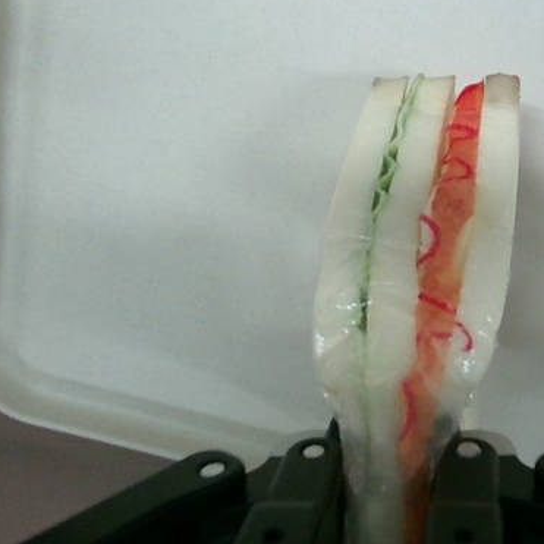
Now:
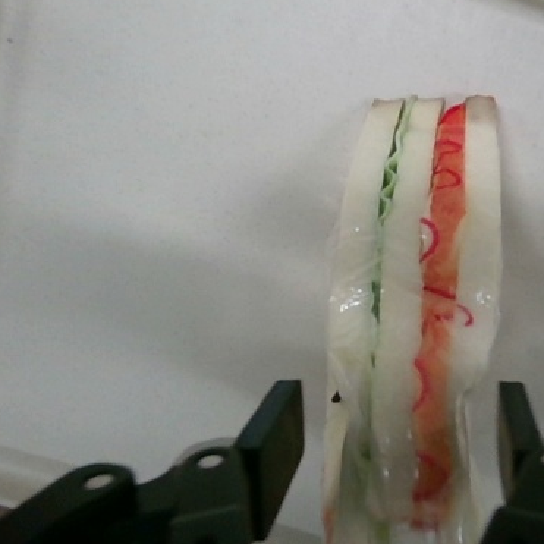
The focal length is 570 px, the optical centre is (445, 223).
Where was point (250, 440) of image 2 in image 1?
on the gripper
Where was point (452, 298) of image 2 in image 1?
moved
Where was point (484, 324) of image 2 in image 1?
moved
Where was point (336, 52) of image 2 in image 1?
out of view
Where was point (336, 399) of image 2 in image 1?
moved
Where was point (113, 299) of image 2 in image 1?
[153, 228]
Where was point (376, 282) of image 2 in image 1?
moved
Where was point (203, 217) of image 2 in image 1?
[236, 140]
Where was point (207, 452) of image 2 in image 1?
on the gripper
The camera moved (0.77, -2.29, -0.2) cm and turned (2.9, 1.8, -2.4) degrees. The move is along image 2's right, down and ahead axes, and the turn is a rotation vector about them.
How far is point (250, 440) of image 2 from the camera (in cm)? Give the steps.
In image 1: it moves with the camera, so can't triangulate
Depth ≈ 12.4 cm
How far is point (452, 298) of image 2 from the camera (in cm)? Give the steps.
In image 1: it moved, so can't triangulate
Depth ≈ 14.9 cm
